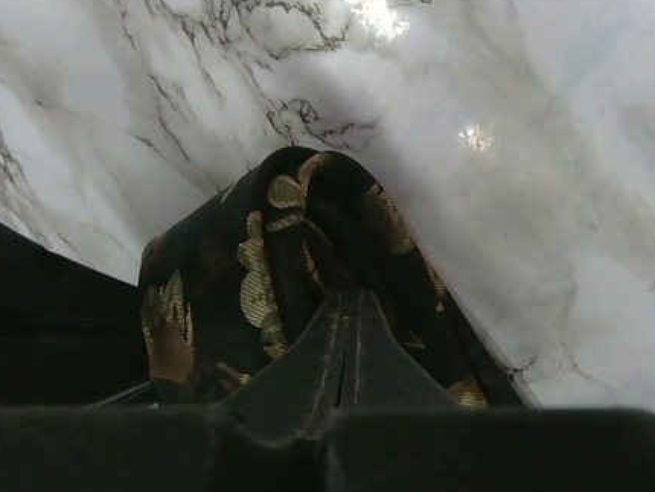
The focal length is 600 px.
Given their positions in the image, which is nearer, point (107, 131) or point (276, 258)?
point (276, 258)

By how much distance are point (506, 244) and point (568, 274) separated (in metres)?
0.02

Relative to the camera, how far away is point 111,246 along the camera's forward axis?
0.23 metres

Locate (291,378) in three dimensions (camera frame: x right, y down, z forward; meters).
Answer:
(-0.005, 0.020, 0.091)

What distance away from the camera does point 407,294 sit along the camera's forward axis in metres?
0.16

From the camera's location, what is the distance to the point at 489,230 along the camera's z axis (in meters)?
0.15

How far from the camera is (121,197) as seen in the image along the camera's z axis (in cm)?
22.3

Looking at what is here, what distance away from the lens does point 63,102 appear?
223mm

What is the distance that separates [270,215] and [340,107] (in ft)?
0.14

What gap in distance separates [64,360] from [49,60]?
0.13 meters

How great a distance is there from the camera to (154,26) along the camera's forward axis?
0.19 metres

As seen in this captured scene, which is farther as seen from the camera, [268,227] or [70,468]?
[268,227]

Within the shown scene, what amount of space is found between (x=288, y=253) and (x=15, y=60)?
0.16 m

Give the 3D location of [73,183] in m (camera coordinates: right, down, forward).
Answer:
(-0.096, -0.024, 0.234)

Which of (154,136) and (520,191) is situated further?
(154,136)

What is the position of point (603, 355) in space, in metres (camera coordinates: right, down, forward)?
(0.071, 0.028, 0.149)

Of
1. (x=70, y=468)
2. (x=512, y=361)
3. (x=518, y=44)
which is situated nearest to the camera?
(x=70, y=468)

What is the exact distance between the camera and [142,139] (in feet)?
0.68

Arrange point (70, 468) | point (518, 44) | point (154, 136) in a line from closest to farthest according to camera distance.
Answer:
1. point (70, 468)
2. point (518, 44)
3. point (154, 136)

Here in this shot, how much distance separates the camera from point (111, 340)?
0.15 metres

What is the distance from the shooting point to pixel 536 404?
0.537 feet

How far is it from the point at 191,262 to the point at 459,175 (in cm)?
7.1

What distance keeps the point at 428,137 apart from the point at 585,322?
2.46 inches
